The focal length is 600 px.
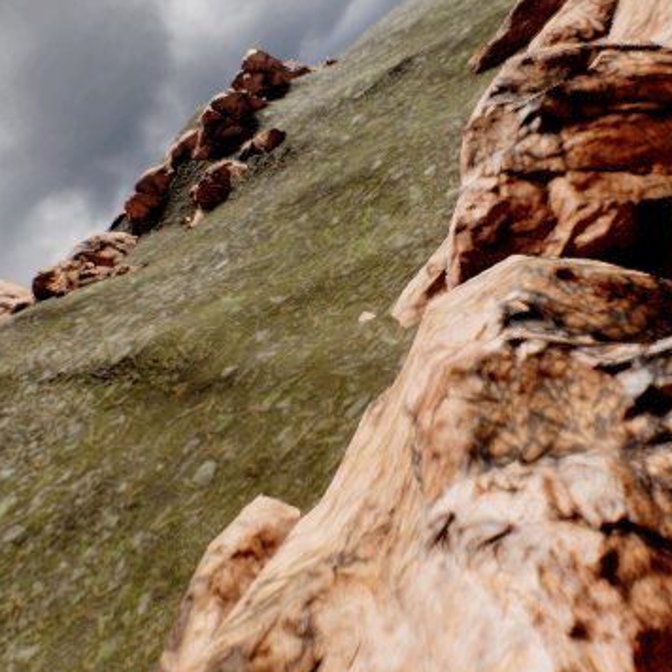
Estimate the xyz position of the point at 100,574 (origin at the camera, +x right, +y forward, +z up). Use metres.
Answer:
(-9.91, 27.82, -9.77)

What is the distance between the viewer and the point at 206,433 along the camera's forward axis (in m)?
30.7

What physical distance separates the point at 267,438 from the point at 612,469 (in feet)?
60.2

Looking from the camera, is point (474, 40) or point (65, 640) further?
point (474, 40)

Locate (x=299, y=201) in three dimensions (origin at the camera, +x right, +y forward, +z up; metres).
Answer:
(-3.08, 50.15, 11.67)

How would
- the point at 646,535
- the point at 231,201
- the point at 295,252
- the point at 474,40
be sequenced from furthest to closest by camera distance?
the point at 231,201 > the point at 474,40 > the point at 295,252 > the point at 646,535

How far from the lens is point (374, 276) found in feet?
109

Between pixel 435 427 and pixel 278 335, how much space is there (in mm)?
19784

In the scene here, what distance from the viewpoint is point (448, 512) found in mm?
13511

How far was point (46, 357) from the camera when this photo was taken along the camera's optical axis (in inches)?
1914

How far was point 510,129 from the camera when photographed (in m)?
25.1

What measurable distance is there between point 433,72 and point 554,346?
48313mm

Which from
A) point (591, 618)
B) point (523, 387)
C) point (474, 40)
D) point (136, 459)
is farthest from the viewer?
point (474, 40)

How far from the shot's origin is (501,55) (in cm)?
4770

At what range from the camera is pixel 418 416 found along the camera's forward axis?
1640 centimetres

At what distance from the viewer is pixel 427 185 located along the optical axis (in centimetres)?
3785

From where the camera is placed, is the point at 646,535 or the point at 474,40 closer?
the point at 646,535

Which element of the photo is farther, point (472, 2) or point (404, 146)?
point (472, 2)

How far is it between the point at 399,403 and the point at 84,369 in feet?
101

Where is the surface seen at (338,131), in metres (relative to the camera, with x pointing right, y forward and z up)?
(0.33, 57.51, 20.52)

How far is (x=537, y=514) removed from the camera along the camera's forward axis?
11461 millimetres

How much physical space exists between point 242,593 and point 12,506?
2061cm

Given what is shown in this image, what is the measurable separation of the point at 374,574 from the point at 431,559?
9.97ft
